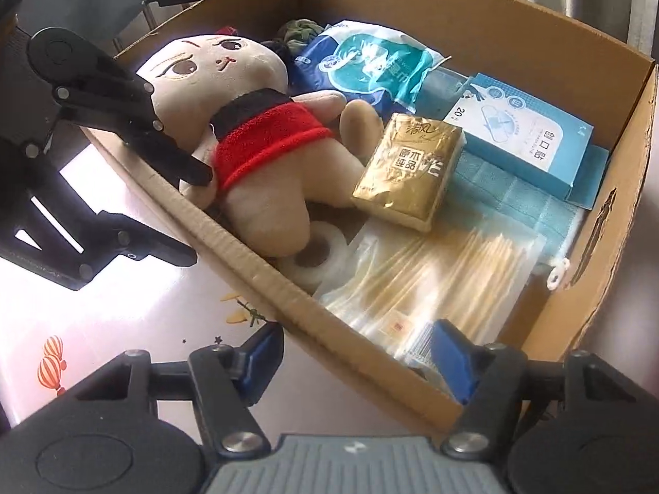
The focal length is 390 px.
Prompt: Once the photo is flipped left to right, which side of the frame holds the plush doll, left or right?
Response: Right.

Prompt: If a tool must reach the gold packet @ 402,183 from the side not facing the plush doll, is that right or left, from the camera's view?
Response: Right.

